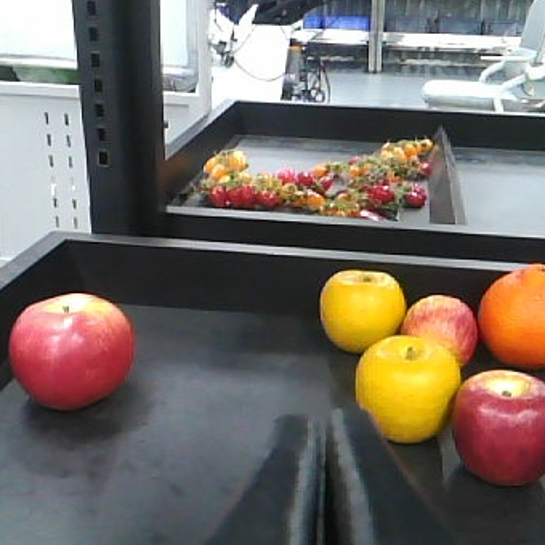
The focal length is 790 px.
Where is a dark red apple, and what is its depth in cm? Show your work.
Position in the image: (507, 427)
Edge pixels: (507, 371), (507, 484)
Size in the image = 484 - 371 = 113 px
True size: about 8.2 cm
Distance = focal length * true size / size in the image = 790 * 8.2 / 113 = 57.3 cm
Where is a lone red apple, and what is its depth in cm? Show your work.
Position in the image: (72, 350)
Edge pixels: (72, 294), (72, 409)
Size in the image = 409 - 294 = 115 px
True size: about 9.3 cm
Distance = focal length * true size / size in the image = 790 * 9.3 / 115 = 63.9 cm
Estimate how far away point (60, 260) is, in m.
0.81
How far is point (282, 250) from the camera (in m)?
0.82
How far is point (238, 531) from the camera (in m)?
0.08
